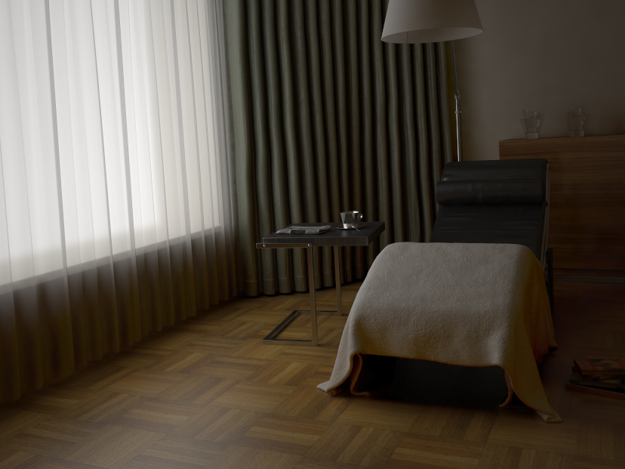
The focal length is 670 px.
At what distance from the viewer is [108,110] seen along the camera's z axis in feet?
10.2

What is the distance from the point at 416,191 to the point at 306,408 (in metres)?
2.33

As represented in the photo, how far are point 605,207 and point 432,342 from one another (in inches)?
86.7

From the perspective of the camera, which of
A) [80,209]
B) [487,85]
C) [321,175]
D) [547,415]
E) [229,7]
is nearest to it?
[547,415]

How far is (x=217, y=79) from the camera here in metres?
3.96

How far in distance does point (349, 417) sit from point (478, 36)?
3.15 m

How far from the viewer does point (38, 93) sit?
8.85 feet

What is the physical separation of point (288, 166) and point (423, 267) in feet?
5.68

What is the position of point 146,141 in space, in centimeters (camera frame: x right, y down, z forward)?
(-84, -47, 333)

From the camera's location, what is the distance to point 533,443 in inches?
84.3

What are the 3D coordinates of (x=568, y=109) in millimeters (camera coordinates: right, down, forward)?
(1718, -843, 4437)

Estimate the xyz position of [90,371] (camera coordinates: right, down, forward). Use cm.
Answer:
(-99, 61, 303)

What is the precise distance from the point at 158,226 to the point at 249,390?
1.16 m

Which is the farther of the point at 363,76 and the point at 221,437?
the point at 363,76

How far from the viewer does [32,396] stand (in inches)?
109

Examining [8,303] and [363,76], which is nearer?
[8,303]

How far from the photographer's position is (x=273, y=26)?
158 inches

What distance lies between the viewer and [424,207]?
455 centimetres

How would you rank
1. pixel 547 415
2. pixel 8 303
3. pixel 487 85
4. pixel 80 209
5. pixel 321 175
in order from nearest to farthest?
pixel 547 415 < pixel 8 303 < pixel 80 209 < pixel 321 175 < pixel 487 85

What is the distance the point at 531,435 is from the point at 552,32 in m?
3.10

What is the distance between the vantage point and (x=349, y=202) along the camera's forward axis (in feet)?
14.4

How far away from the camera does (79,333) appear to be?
297 cm

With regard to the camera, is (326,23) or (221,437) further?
(326,23)
